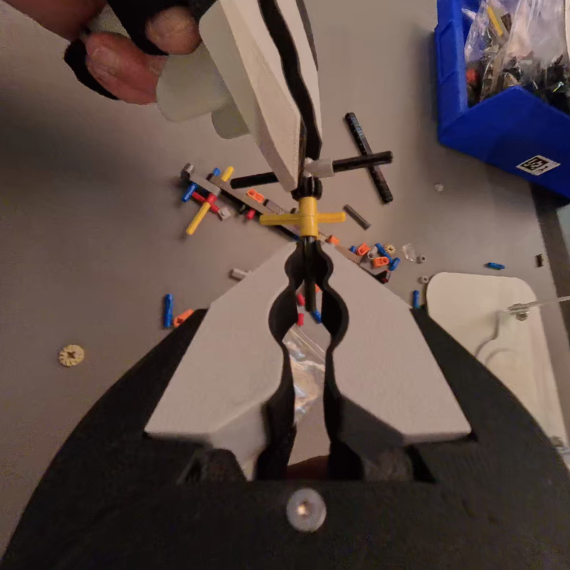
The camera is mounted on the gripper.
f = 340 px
Comparing the point at (387, 273) with the point at (324, 101), the object at greater depth is the point at (324, 101).
Comparing the point at (309, 406) with the point at (362, 231), the object at greater depth is the point at (362, 231).
Comparing the point at (515, 64) with the point at (314, 365), the object at greater depth is the point at (515, 64).
